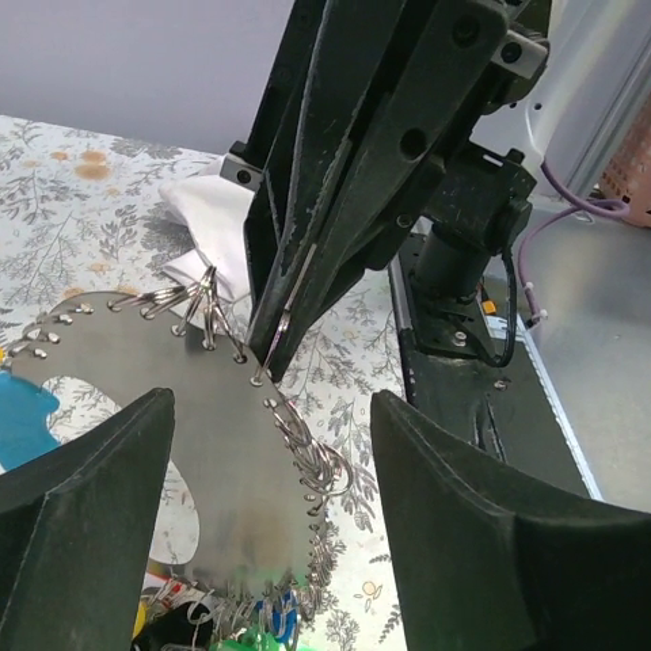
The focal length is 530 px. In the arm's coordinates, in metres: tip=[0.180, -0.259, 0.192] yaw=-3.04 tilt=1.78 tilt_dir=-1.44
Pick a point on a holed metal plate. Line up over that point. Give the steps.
Holed metal plate: pixel (213, 434)
Where the gripper would land: (268, 404)
Error right in the picture ≈ -0.014 m
Error up in the picture ≈ -0.002 m
Picture right, in the arm's axes = (cos(yaw), sin(yaw)) = (cos(-3.04), sin(-3.04)) = (-0.995, -0.101)
Picture up, in the arm's axes = (-sin(yaw), cos(yaw)) = (0.101, -0.995)
Move = error right · picture right + error up · picture up = -0.014 · (-0.995, -0.101) + (-0.002) · (0.101, -0.995) = (0.014, 0.003) m
New position = tip + move = (0.180, -0.259) + (0.014, 0.003) = (0.194, -0.256) m
Distance to move = √(0.014² + 0.003²) = 0.014 m
Lined up already (within 0.02 m)? 0.014 < 0.02, so yes
